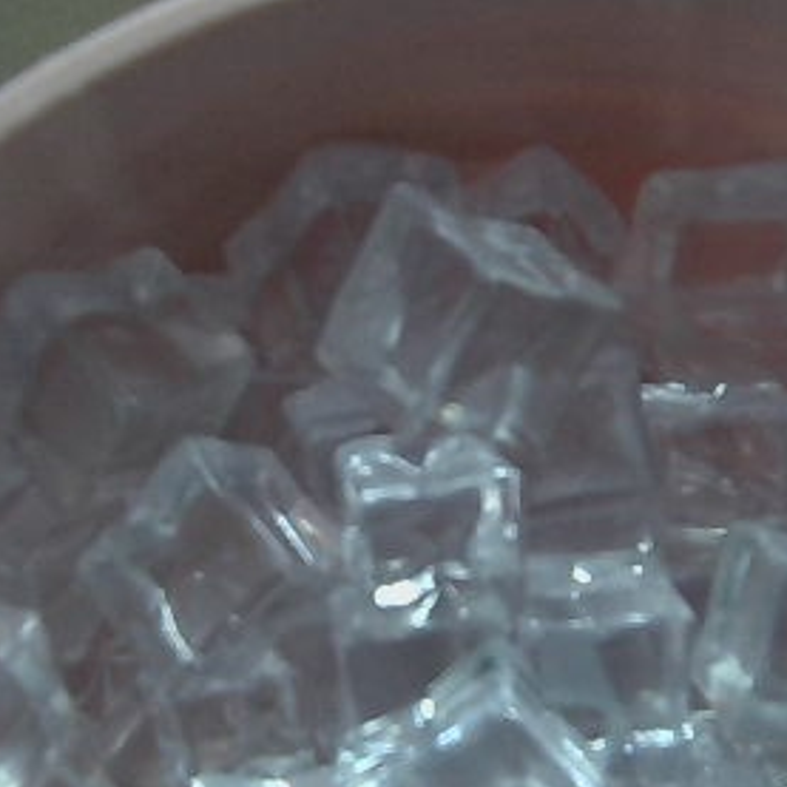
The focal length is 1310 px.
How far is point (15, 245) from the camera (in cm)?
13.3
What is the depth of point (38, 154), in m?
0.12
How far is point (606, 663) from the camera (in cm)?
16.1
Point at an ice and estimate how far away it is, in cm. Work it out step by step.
Position in the image: (731, 268)
Edge pixels: (730, 169), (730, 382)
Apparent span = 382 - 169 = 213 px
Physical span ≈ 2.6 cm
Distance = focal length · physical span / apparent span = 1310 · 2.6 / 213 = 16.0 cm
